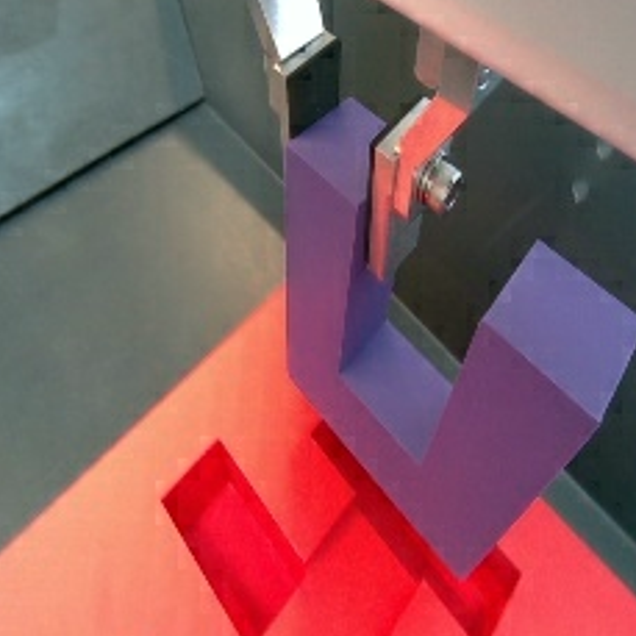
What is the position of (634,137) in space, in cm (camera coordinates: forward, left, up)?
(6.0, -4.5, 1.9)

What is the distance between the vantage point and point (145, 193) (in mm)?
368

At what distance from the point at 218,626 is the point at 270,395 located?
83mm

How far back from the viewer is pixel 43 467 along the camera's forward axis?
26.1cm

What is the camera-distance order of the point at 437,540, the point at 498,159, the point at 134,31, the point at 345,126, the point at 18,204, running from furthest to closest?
the point at 134,31, the point at 18,204, the point at 498,159, the point at 437,540, the point at 345,126

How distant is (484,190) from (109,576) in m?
0.250

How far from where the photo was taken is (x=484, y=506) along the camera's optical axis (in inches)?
5.47

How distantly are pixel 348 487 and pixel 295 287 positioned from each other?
3.38 inches

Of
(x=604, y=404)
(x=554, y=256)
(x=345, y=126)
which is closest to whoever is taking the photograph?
(x=604, y=404)

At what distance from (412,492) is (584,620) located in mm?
94

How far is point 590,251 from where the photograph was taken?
23.2 cm

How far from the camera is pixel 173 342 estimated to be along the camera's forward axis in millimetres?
304

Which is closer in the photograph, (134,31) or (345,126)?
(345,126)

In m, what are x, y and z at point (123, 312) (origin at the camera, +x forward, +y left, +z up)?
(0.313, 0.140, 0.003)

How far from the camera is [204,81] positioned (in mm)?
420

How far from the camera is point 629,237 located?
218 mm

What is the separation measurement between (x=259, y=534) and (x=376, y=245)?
0.519 ft

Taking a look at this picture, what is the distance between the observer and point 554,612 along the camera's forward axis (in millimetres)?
189

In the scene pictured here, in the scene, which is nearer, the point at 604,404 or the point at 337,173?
the point at 604,404

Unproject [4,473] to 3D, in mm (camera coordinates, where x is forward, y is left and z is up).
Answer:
(259, 185, -69)

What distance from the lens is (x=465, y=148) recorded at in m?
0.264

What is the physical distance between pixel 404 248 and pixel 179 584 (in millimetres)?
143
